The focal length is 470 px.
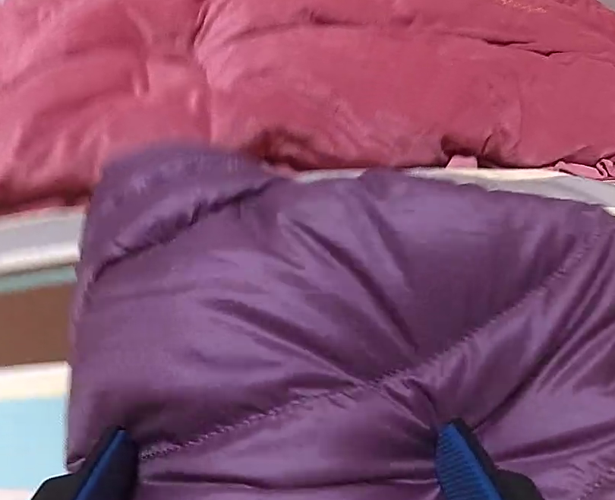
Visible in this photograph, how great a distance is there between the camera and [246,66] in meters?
0.548

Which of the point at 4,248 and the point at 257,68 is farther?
the point at 257,68

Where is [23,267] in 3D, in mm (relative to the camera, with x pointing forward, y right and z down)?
(231, -161, 5)

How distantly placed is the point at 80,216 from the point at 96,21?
15.68 inches

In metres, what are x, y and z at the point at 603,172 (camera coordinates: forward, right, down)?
(0.570, 0.424, -0.125)

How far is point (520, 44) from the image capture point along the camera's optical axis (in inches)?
29.42

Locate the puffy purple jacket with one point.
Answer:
[357, 414]

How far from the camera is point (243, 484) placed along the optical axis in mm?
111

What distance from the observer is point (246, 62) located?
552 mm

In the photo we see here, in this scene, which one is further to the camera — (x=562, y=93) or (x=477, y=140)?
(x=562, y=93)

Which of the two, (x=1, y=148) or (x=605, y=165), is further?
(x=605, y=165)

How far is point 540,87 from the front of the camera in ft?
2.165

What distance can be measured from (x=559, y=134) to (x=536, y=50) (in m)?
0.273

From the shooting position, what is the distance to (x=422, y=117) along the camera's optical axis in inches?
20.48

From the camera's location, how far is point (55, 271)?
0.229 metres

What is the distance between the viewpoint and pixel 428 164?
0.493 metres

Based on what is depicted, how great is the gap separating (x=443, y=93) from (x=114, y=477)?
576mm

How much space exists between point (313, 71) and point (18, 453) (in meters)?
0.516
